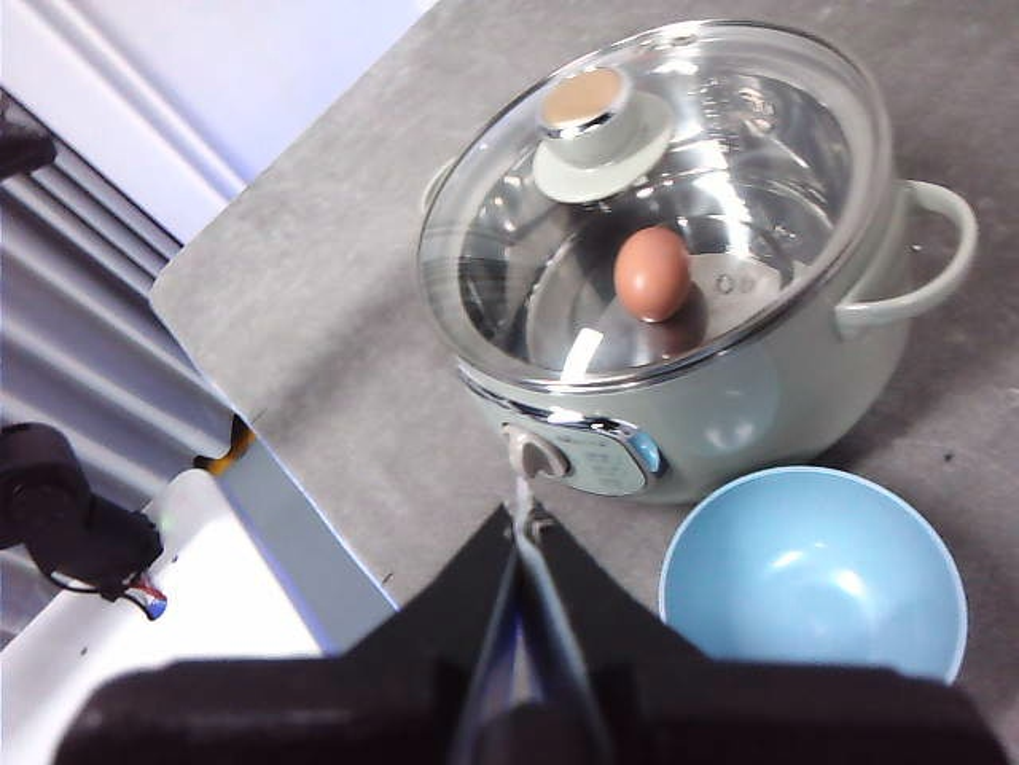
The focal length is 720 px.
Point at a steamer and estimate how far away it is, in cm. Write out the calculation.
Location: (749, 400)
Opposite edges: (483, 412), (887, 114)
Span in pixels = √((887 - 483)² + (412 - 114)²) = 502 px
True span ≈ 22.8 cm
Distance from the camera = focal length · true span / span in pixels = 720 · 22.8 / 502 = 32.7 cm
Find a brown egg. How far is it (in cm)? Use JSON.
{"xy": [652, 274], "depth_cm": 38.1}
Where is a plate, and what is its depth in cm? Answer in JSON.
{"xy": [812, 577], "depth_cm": 34.2}
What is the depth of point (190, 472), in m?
0.599
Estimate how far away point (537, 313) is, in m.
0.443
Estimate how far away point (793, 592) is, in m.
0.342
